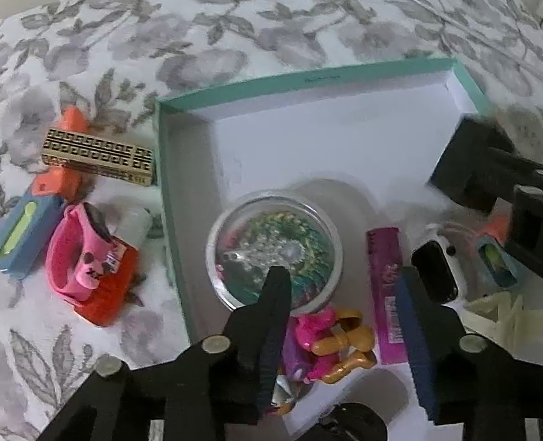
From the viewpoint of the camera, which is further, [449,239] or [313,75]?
[313,75]

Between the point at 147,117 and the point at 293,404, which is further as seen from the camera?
the point at 147,117

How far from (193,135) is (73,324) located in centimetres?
14.8

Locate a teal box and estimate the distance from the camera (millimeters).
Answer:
[307,81], 233 millimeters

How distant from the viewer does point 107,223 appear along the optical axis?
0.22m

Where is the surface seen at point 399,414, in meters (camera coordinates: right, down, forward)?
(0.066, 0.111, 0.173)

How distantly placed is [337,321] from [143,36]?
283 mm

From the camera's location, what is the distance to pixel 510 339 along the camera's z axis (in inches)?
5.92

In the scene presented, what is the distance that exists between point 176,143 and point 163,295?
3.92 inches

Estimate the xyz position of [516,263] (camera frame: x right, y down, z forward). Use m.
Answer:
(0.130, 0.026, 0.162)

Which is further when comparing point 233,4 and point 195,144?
point 233,4

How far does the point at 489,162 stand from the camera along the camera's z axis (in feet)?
0.44

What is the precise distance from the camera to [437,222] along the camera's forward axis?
0.21 meters

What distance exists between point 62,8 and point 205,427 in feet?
1.41

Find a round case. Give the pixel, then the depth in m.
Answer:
(275,251), 0.183 m

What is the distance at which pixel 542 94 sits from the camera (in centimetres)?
26.5

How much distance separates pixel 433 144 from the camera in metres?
0.24

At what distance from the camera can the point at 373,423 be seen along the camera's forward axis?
5.99 inches

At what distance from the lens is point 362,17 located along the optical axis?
292mm
